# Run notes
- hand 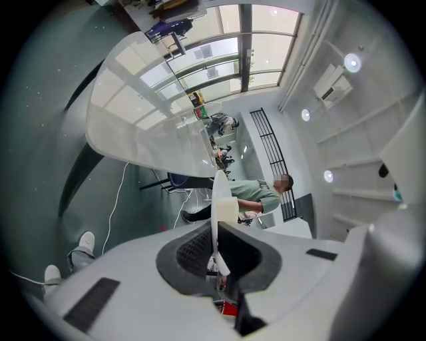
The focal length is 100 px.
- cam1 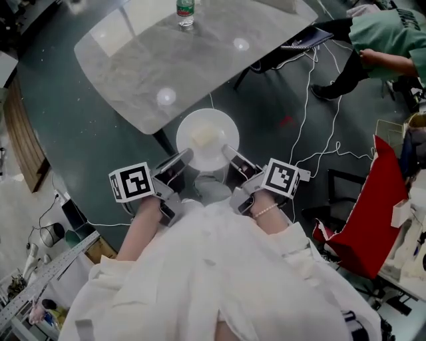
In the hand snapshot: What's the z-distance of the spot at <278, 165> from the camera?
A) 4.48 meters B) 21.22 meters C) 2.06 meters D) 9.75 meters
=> A
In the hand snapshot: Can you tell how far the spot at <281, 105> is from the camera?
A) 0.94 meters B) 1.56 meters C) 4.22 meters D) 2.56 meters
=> C
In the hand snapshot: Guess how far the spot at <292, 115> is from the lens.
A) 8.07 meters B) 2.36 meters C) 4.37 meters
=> C
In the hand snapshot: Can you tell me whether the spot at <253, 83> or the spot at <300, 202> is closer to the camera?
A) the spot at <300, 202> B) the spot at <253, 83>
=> B
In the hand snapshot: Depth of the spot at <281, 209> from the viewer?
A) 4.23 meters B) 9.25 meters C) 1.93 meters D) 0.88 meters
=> A
